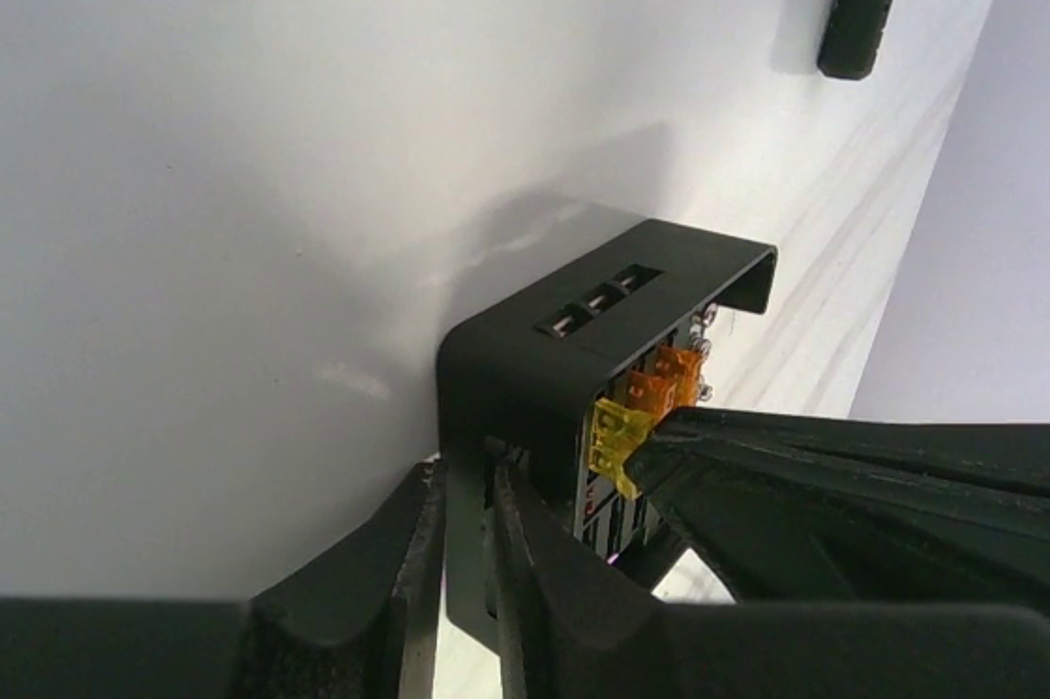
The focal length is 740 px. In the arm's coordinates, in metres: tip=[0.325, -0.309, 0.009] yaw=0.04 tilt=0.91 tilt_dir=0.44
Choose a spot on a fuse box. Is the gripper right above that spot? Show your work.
Fuse box: pixel (619, 304)
Spot straight below the gripper: (436, 469)
Offset right in the picture ~ 0.034 m
Offset up in the picture ~ 0.031 m
Picture right, in the arm's axes = (cos(yaw), sin(yaw)) = (cos(0.04), sin(0.04)) = (0.999, 0.040)
Picture up, in the arm's axes = (-sin(yaw), cos(yaw)) = (-0.040, 0.999)
Move = offset right * picture right + offset up * picture up = 0.034 * (0.999, 0.040) + 0.031 * (-0.040, 0.999) = (0.033, 0.032) m
Target = tip + move = (0.325, -0.309) + (0.033, 0.032) = (0.358, -0.277) m
Distance to move = sqrt(0.033**2 + 0.032**2) = 0.046 m
Lined up (within 0.02 m)? 0.046 >= 0.02, so no
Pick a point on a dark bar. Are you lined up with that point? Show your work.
Dark bar: pixel (861, 4)
Spot straight below the gripper: (436, 469)
Offset right in the picture ~ 0.202 m
Offset up in the picture ~ 0.072 m
Picture right, in the arm's axes = (cos(yaw), sin(yaw)) = (cos(0.04), sin(0.04)) = (0.999, 0.040)
Picture up, in the arm's axes = (-sin(yaw), cos(yaw)) = (-0.040, 0.999)
Move = offset right * picture right + offset up * picture up = 0.202 * (0.999, 0.040) + 0.072 * (-0.040, 0.999) = (0.199, 0.080) m
Target = tip + move = (0.325, -0.309) + (0.199, 0.080) = (0.524, -0.229) m
Distance to move = sqrt(0.199**2 + 0.080**2) = 0.214 m
Lined up (within 0.02 m)? 0.214 >= 0.02, so no
